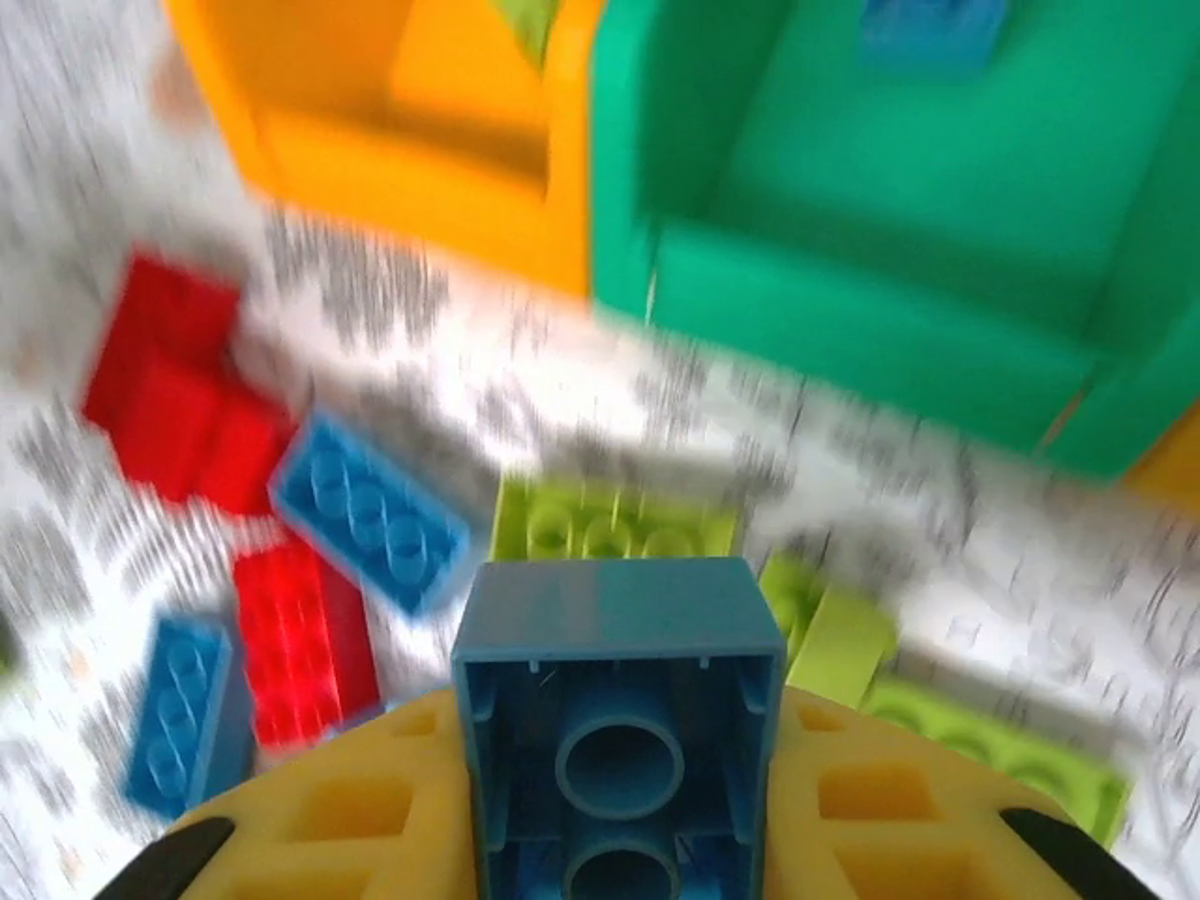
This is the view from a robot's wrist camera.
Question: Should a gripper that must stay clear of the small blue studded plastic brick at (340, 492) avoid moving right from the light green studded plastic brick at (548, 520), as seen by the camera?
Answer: No

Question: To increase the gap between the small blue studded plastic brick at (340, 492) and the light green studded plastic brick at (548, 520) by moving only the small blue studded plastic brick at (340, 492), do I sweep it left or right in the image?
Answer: Left

